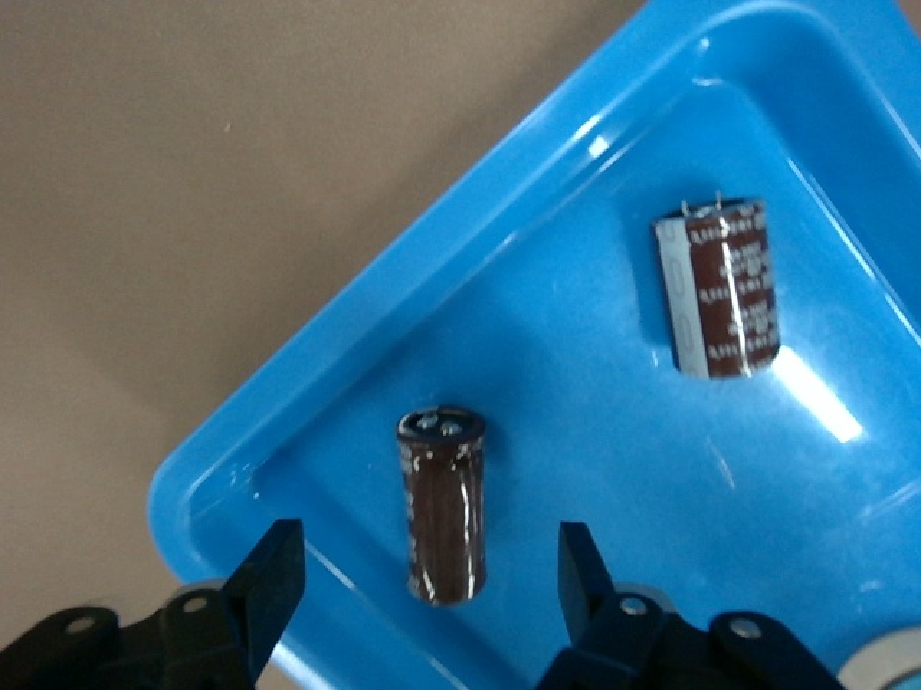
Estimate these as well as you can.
What distance separates the dark brown cylindrical electrolytic capacitor at <439, 439> from the camera? Measure in mm.
173
What distance separates the tray at <763, 492> from the camera? Measure in mm.
195
Looking at the image, how far left or right of the fingertips is the tray at <763, 492>? Measure in mm. Count right as positive.
+116
Hey, is the hand aimed at the dark brown cylindrical electrolytic capacitor at <439, 439> to within about 20 mm? Answer yes or no.
No
wrist view, how much up or down to line the jaws with the tray at <763, 492>? Measure in mm. Positive means up.
+10
